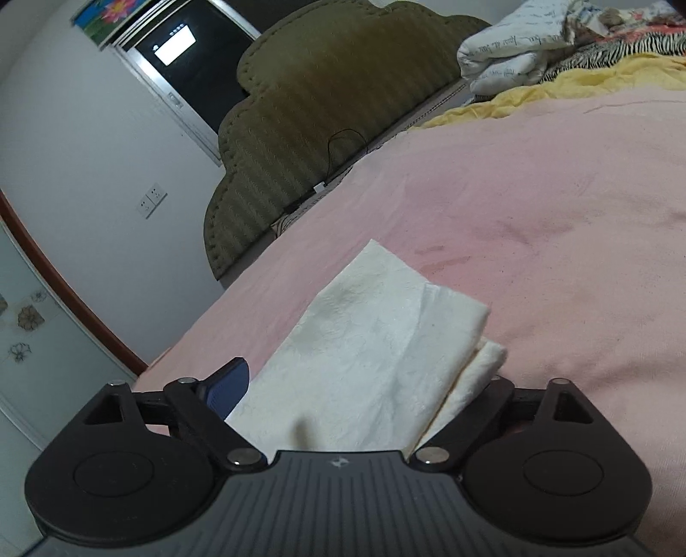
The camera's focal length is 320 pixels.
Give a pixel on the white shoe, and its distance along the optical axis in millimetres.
I can't see the white shoe here.
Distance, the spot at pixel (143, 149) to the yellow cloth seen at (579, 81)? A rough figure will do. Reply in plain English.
A straight line from the spot at pixel (143, 149) to the yellow cloth seen at (579, 81) would be 1649 mm long.
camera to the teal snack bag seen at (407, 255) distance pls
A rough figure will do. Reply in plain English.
I can't find the teal snack bag in this picture.
